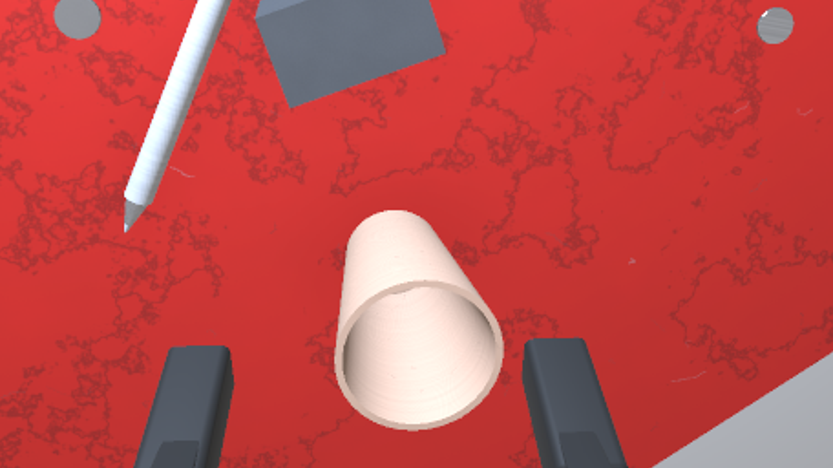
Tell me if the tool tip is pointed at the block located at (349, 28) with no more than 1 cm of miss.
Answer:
nope
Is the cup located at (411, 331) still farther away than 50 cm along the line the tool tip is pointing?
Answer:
nope
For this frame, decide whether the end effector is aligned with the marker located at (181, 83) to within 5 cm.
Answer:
nope
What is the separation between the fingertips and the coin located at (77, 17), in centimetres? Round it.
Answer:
28
